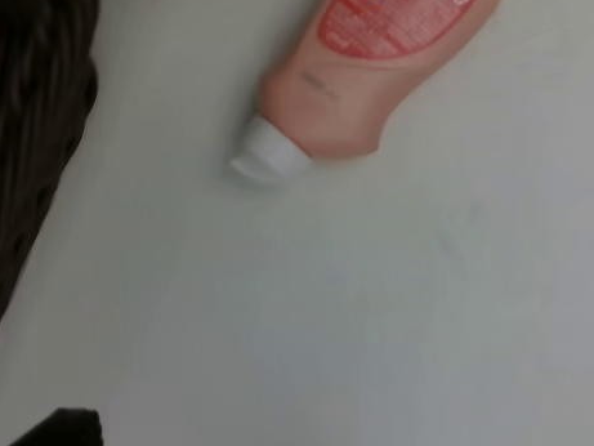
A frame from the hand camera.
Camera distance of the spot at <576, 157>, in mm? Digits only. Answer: 310
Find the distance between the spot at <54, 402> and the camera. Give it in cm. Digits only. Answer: 32.2
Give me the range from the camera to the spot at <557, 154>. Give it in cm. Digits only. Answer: 31.0
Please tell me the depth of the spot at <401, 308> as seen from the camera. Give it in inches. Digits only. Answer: 12.4
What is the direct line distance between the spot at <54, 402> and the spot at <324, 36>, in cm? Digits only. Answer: 18.1
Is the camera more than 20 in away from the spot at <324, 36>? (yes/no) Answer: no
